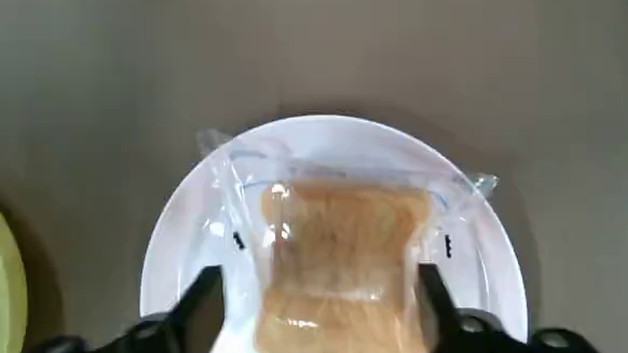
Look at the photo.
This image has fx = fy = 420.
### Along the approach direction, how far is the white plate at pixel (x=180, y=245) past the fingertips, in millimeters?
62

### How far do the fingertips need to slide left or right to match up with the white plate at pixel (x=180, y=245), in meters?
left: 0.079

